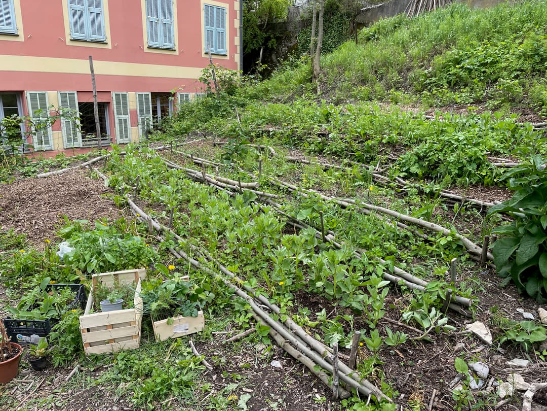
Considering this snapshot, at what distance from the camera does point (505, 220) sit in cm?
443

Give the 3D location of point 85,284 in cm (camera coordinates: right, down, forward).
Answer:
(-169, 71, 349)

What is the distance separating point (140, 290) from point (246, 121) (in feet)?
21.8

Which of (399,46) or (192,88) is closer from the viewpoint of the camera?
(399,46)

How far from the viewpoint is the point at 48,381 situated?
9.07ft

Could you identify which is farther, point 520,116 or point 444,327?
point 520,116

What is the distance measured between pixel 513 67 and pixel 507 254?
6757 millimetres

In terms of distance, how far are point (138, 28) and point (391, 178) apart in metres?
10.4

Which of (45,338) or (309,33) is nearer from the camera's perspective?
(45,338)

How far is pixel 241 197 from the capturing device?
5.05 meters

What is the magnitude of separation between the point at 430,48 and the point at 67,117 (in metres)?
9.44

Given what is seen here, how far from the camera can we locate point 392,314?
3352mm

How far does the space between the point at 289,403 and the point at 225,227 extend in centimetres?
236

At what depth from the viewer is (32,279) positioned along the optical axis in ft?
12.5

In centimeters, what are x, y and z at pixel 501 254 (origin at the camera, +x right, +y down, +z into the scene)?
(206, 44, 352)

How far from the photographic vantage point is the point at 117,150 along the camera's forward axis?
7.96 meters

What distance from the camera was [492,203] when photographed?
470cm

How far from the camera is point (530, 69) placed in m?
8.18

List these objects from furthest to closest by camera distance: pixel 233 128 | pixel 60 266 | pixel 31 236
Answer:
pixel 233 128, pixel 31 236, pixel 60 266

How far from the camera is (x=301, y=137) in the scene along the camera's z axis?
8008 millimetres

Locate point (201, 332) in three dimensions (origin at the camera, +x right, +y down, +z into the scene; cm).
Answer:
(-60, 105, 322)

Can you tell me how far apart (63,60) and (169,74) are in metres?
3.44

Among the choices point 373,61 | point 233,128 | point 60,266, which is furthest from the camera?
point 373,61
